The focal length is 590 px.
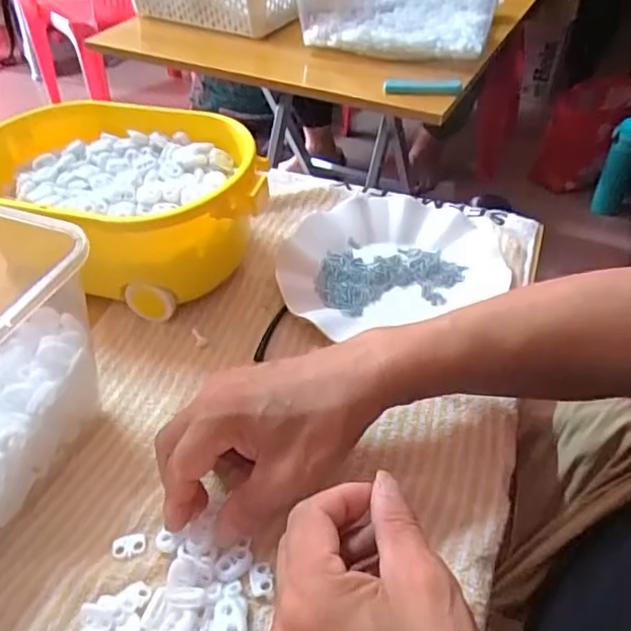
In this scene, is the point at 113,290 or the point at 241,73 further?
the point at 241,73

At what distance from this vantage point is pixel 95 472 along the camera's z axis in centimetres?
38.0

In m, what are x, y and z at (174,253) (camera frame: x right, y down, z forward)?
(-0.102, -0.046, 0.427)

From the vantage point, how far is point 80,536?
347 millimetres

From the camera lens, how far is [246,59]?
84.1cm

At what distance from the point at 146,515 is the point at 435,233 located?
332mm

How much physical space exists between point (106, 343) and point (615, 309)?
13.95 inches

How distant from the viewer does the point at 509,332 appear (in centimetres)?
34.7

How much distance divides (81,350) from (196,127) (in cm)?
24.3

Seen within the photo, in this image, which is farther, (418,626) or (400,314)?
(400,314)

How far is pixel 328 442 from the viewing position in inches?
12.27

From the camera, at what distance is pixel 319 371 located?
324mm

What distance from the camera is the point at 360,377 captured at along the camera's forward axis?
0.323 m

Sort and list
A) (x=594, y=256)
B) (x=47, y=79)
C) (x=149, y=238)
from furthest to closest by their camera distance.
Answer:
(x=47, y=79)
(x=594, y=256)
(x=149, y=238)

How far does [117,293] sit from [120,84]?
168.7cm

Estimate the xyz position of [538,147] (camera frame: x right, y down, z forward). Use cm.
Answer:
(55.0, -41.7, 146.0)

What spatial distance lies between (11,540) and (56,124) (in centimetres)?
34.7

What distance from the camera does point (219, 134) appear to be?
19.68 inches

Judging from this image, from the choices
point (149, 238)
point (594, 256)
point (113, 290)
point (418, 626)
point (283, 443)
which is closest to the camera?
point (418, 626)

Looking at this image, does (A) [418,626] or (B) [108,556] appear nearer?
(A) [418,626]

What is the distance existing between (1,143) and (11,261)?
0.345 feet

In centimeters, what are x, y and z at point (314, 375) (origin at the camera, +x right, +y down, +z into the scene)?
(0.0, 3.2, 32.2)

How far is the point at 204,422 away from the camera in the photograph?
1.009 feet
